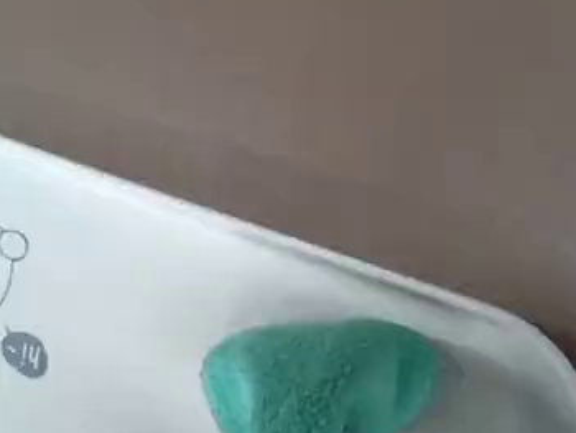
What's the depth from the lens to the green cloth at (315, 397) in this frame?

139 millimeters

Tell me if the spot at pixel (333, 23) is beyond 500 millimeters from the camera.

no

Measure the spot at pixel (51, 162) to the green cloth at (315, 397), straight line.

168 millimeters

